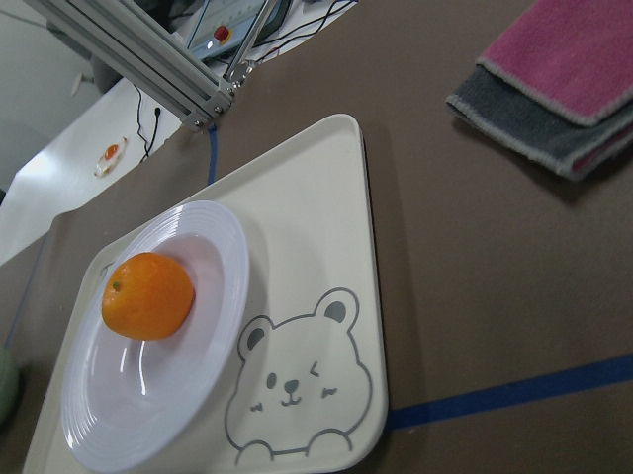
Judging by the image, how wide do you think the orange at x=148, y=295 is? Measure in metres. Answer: 0.065m
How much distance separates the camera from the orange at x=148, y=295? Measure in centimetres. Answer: 33.9cm
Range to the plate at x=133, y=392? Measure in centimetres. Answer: 35.3cm
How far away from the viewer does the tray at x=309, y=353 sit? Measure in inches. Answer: 11.3in
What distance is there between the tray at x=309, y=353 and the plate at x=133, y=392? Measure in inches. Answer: 6.3in
